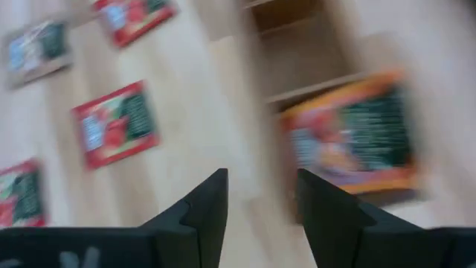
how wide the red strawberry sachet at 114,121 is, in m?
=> 0.074 m.
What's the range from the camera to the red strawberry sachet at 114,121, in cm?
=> 22.7 cm.
